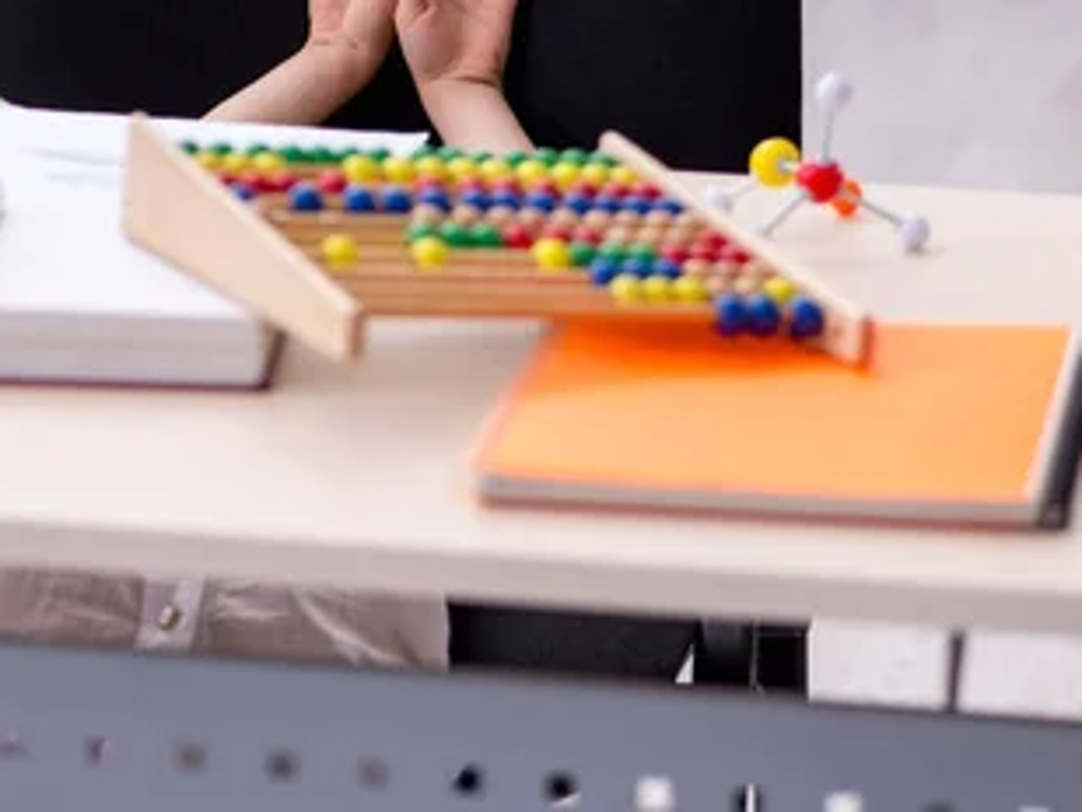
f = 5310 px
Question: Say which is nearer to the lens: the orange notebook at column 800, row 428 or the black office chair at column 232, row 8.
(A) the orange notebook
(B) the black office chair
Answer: A

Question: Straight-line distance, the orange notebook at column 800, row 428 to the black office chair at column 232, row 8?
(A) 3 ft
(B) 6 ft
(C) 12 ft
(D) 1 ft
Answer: A

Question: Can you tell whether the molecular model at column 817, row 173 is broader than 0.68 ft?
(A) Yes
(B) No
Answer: B

